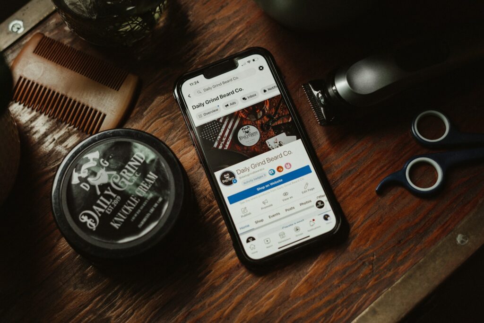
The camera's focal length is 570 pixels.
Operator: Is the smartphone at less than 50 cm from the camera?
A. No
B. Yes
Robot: B
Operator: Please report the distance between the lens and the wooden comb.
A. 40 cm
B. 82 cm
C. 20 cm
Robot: A
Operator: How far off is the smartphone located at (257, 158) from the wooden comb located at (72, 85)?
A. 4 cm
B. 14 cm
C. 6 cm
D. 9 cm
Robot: B
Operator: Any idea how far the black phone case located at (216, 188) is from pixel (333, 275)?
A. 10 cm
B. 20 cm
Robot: A
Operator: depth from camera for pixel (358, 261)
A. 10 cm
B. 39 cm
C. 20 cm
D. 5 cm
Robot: B
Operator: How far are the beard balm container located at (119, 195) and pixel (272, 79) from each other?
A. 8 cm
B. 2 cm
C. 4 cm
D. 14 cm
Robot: D
